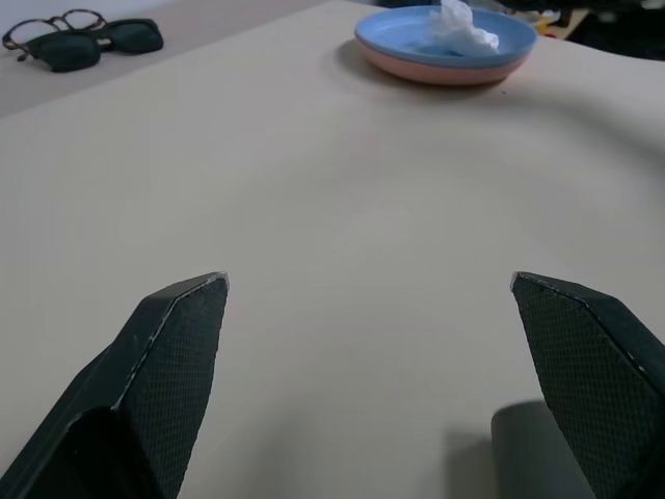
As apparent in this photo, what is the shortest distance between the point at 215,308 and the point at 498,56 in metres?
0.385

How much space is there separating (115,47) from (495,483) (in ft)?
1.841

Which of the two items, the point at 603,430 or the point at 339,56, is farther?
the point at 339,56

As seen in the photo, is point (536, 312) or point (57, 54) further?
point (57, 54)

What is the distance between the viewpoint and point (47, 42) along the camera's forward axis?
43.5 cm

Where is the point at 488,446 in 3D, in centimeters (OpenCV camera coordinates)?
(6.1, 7.6, 15.9)

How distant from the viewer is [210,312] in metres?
0.089

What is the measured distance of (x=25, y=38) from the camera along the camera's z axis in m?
0.507

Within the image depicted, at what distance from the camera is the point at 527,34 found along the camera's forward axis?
1.429 feet

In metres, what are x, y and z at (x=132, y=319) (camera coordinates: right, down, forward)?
(-0.034, 0.011, 0.069)

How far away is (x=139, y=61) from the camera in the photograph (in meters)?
0.468

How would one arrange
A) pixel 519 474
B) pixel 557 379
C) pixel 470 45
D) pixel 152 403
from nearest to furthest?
pixel 152 403, pixel 557 379, pixel 519 474, pixel 470 45

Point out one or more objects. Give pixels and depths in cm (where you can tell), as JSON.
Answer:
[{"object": "salmon pink plate", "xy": [436, 73]}, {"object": "crumpled white tissue", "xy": [457, 25], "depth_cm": 41.9}]

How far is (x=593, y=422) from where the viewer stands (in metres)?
0.070

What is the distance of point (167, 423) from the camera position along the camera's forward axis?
0.217ft

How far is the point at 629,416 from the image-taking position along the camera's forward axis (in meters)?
0.062

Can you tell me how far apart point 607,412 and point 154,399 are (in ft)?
0.239
